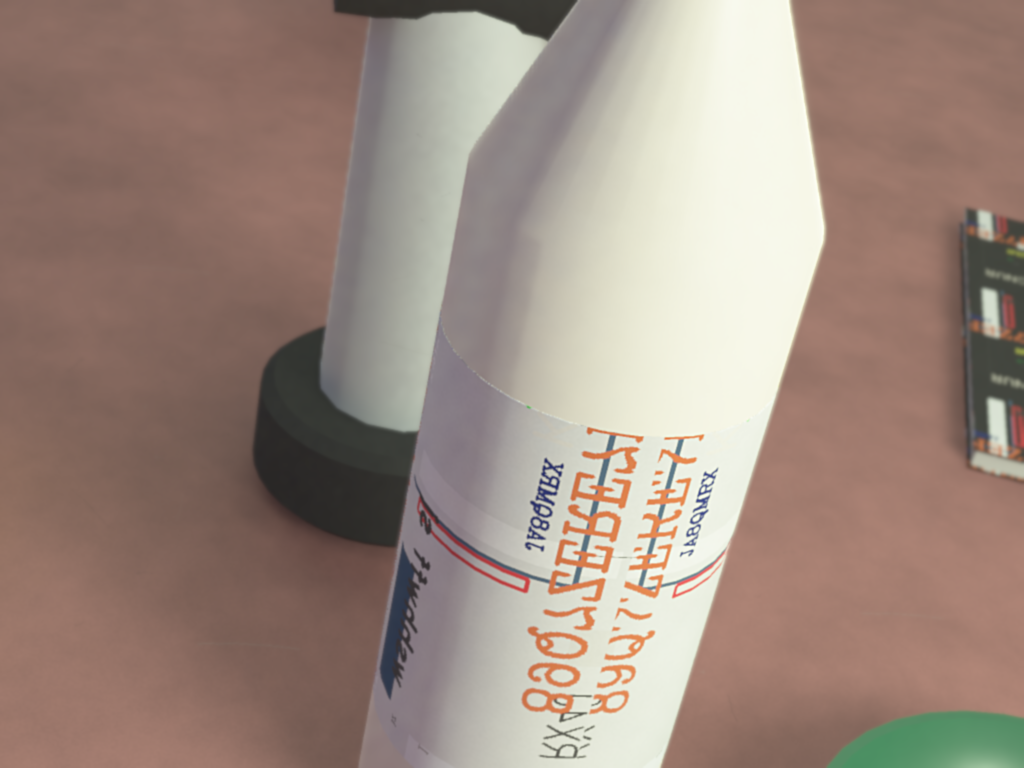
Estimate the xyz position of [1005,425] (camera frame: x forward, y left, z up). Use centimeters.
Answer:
(66.0, -18.9, -1.6)

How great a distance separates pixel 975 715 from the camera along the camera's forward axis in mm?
476

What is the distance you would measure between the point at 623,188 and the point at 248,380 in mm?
308

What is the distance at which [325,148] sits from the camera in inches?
30.65

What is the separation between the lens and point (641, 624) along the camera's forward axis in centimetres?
37.9

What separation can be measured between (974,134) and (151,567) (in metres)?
0.583

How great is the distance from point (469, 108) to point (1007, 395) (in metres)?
0.298

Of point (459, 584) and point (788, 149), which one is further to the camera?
point (459, 584)

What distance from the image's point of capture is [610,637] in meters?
0.378

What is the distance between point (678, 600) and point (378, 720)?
0.292 ft

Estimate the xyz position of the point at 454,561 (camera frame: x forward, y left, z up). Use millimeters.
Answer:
(379, 13, -39)

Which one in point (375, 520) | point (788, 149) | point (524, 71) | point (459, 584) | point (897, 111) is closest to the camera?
point (788, 149)

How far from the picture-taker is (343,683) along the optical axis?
490 millimetres

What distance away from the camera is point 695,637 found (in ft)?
1.316

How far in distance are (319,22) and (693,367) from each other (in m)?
0.608

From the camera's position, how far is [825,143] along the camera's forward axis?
2.912 ft

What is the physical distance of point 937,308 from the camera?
0.753 meters

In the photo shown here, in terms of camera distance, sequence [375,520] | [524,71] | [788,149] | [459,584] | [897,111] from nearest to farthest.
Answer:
[788,149], [459,584], [524,71], [375,520], [897,111]

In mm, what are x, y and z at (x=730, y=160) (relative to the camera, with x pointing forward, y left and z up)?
(327, -41, 42)

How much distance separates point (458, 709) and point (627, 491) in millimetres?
75

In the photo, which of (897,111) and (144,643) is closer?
(144,643)

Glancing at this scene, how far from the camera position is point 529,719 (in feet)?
1.278

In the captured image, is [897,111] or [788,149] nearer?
[788,149]
